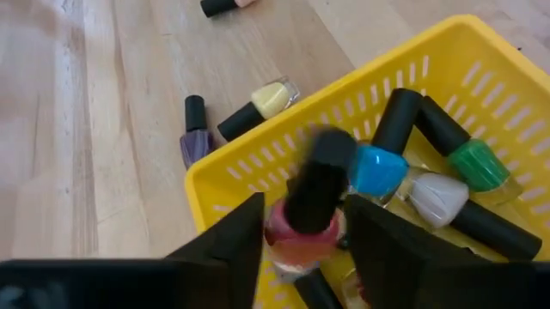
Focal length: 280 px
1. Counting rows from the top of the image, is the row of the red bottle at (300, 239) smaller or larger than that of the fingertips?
The row number is larger for the red bottle at (300, 239).
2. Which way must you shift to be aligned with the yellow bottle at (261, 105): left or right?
For the yellow bottle at (261, 105), it's left.
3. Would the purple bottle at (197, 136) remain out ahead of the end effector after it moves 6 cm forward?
yes
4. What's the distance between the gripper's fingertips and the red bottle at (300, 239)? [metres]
0.020 m, roughly.
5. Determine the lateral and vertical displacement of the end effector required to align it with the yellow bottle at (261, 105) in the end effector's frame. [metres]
It's 0.021 m to the left and 0.021 m up in the gripper's frame.
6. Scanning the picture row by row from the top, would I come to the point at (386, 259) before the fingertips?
No.
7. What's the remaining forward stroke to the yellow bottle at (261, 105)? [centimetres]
Roughly 9.5 cm ahead of the tips.
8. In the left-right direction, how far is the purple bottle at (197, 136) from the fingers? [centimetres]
It comes to 6.8 cm to the left.
